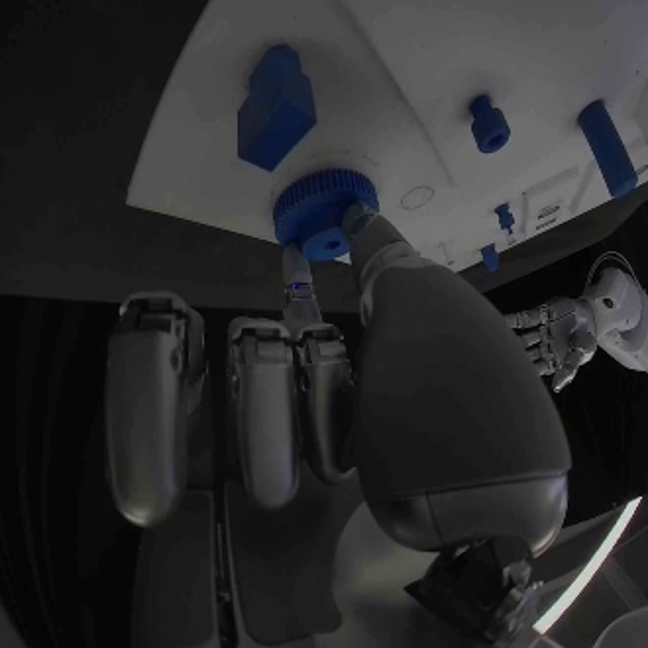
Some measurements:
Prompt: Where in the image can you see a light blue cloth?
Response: This image doesn't seem to have a light blue cloth in it.

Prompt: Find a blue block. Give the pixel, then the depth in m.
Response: (275, 107), 0.06 m

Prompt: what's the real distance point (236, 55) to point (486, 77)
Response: 0.09 m

